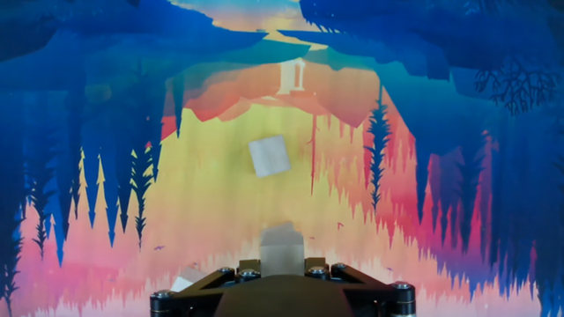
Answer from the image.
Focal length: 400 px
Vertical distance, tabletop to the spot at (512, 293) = 0.000 m
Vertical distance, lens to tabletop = 0.355 m
